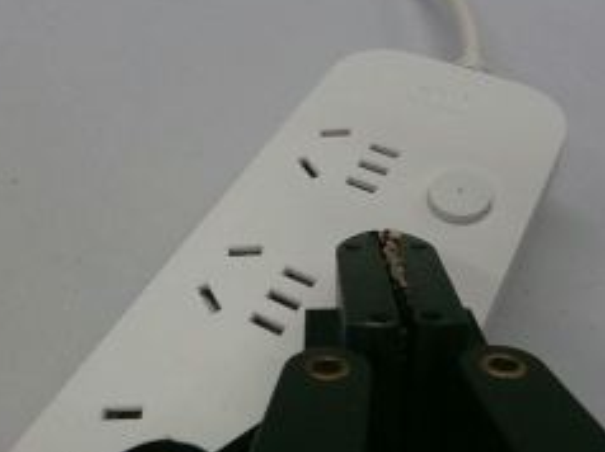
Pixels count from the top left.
required jaw opening for the round button (centimetres):
1.4
the power strip camera depth (centimetres):
13.0
real distance the power strip @ (x=306, y=204) to the round button @ (x=458, y=199) (centimetres):
3.5
